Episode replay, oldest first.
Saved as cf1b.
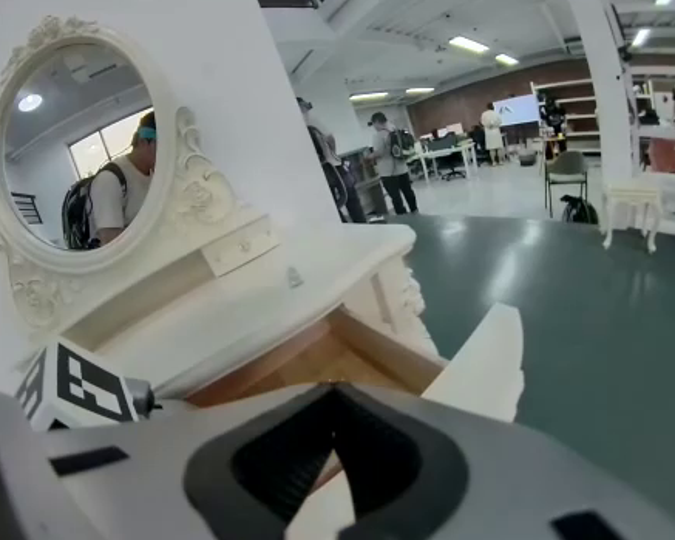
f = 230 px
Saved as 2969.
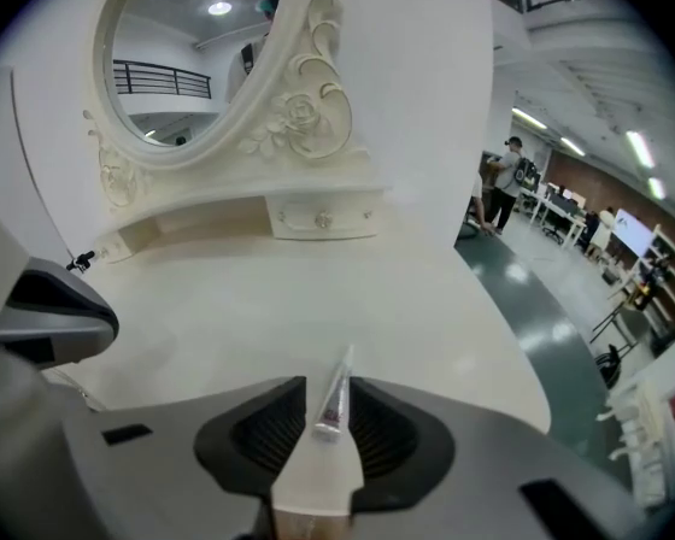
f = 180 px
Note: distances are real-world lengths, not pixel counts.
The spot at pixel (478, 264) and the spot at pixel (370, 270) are 204 cm apart.
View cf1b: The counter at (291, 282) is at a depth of 33 cm.
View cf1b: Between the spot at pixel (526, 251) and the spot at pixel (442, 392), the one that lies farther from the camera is the spot at pixel (526, 251).
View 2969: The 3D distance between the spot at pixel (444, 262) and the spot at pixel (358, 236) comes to 14 cm.
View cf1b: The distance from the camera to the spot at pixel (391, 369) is 29 cm.
